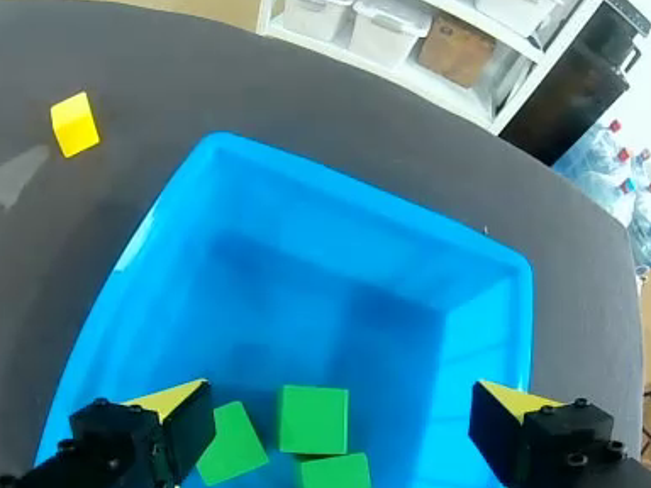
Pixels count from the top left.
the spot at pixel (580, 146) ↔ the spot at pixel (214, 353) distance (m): 1.636
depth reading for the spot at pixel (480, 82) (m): 1.404
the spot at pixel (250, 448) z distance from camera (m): 0.130
